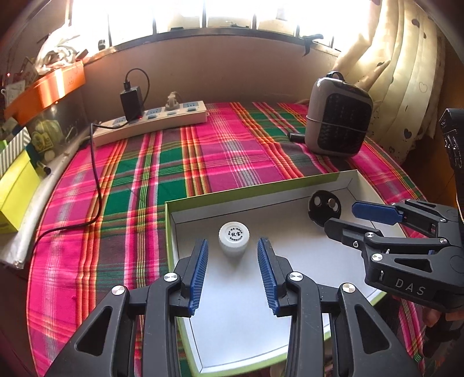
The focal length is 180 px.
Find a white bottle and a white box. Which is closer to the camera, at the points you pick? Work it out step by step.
White bottle: at (233, 239), depth: about 14.9 cm
White box: at (292, 199), depth: about 19.9 cm
Compare the depths: 14.9 < 19.9
Answer: white bottle
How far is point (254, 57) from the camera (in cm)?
38.9
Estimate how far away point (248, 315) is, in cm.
12.2
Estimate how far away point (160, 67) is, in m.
0.367
